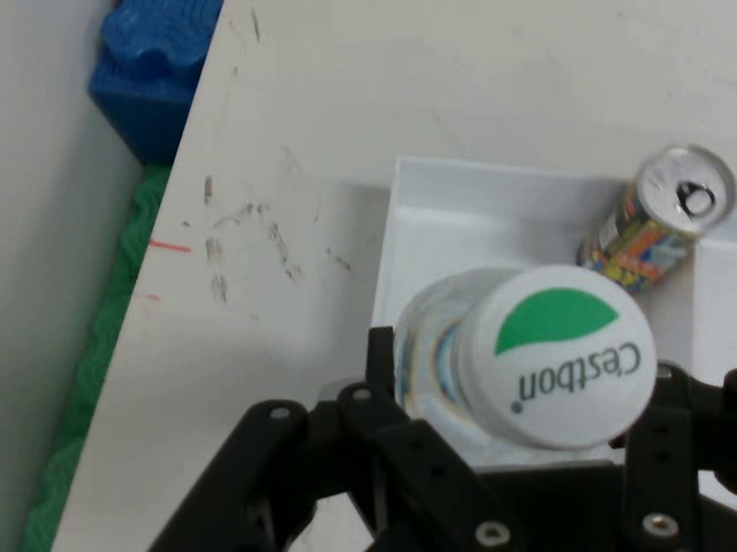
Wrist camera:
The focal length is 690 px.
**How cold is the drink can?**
Can't tell from a photo.

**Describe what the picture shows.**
A black gripper is at a bottle with a white and green cap over a white tray that also holds a colourful can, on a scuffed white surface with blue and green items beside it.

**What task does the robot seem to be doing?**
It seems to be moving a bottle into or out of a white tray.

**In this picture, how far from the camera is the can at pixel column 662, row 225?**
394 mm.

**Of the point at column 713, row 328 and the point at column 293, row 286, which sits deeper in the scene?**
The point at column 293, row 286.

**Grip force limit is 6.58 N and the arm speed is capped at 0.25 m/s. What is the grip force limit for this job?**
The grip force limit is 6.58 N.

